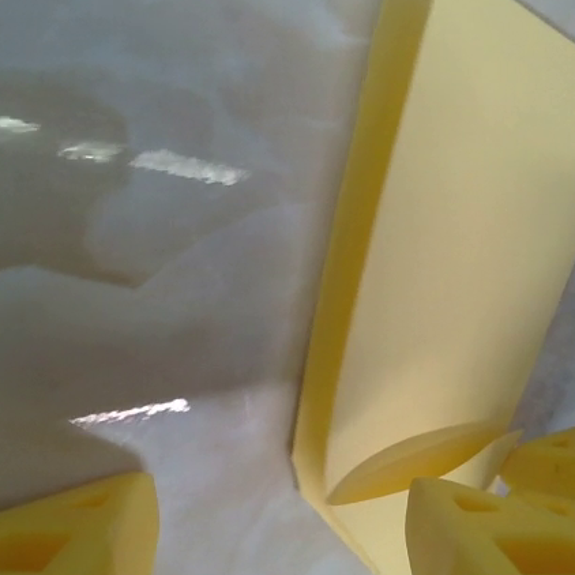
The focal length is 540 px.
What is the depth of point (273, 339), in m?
0.100
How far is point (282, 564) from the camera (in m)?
0.127
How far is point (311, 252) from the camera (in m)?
0.099
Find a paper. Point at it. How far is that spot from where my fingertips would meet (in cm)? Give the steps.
Where the fingertips would meet: pixel (283, 501), depth ≈ 9.4 cm
Paper: pixel (492, 123), depth ≈ 11.6 cm
Ahead = object depth - fingertip depth = 11.6 - 9.4 = 2.2 cm
Right of the fingertips ≈ 4.6 cm
Down from the fingertips ≈ -7.4 cm
Straight-line distance = √(ahead² + right² + down²) = √(2.2² + 4.6² + (-7.4)²) = 9.0 cm
